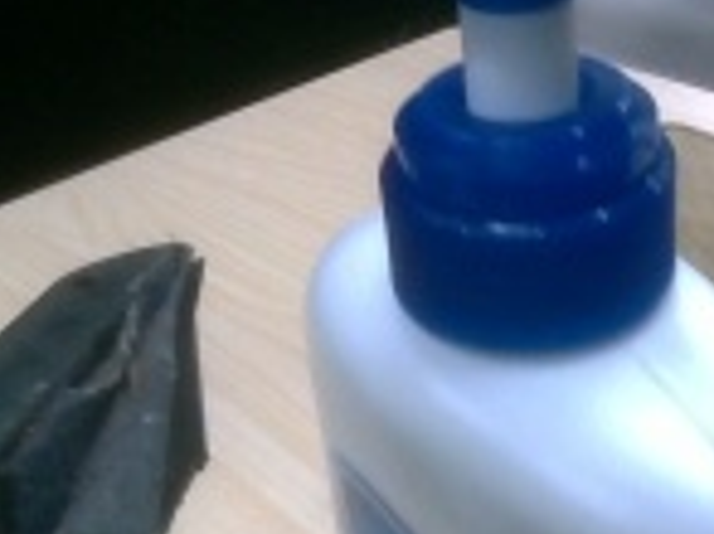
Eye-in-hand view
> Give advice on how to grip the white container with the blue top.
Grip it gently around the body and keep it upright, without pressing down on the top.
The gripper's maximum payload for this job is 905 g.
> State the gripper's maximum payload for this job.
The gripper's maximum payload for this job is 905 g.
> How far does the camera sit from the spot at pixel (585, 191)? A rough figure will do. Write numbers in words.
eleven centimetres
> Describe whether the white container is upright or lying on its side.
Upright
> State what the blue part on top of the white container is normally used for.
Dispensing liquid
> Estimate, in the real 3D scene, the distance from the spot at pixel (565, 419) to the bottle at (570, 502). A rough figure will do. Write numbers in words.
one centimetre
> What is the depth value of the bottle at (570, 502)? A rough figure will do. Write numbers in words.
twelve centimetres
